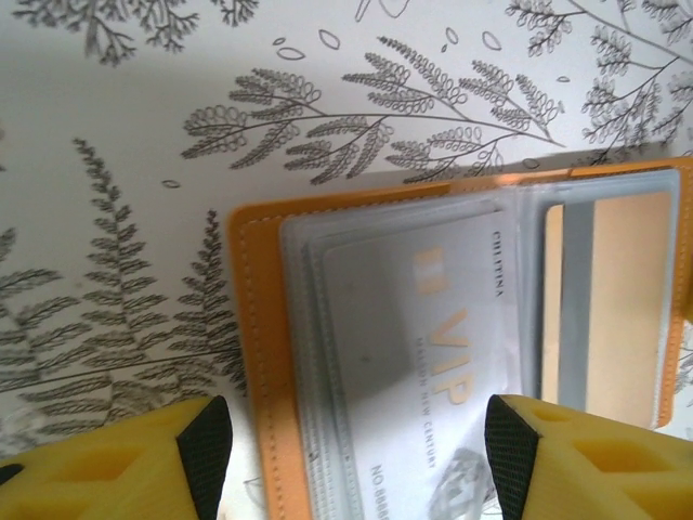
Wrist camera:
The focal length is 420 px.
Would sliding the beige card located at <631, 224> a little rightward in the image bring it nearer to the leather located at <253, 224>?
no
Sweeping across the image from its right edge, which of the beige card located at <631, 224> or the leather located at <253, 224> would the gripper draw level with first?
the beige card
